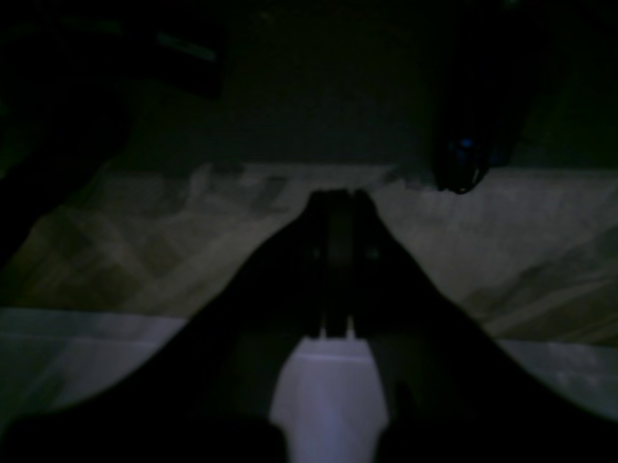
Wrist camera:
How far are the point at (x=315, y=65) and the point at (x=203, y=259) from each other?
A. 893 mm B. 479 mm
B.
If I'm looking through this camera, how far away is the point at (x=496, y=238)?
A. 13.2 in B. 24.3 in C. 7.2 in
B.
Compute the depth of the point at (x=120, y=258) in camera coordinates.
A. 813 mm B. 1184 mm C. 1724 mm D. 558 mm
A.
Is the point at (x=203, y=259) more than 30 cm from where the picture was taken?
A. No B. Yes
B.
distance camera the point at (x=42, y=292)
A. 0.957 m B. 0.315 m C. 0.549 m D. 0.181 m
A.
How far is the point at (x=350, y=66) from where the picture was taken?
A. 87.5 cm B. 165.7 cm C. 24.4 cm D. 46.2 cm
D.
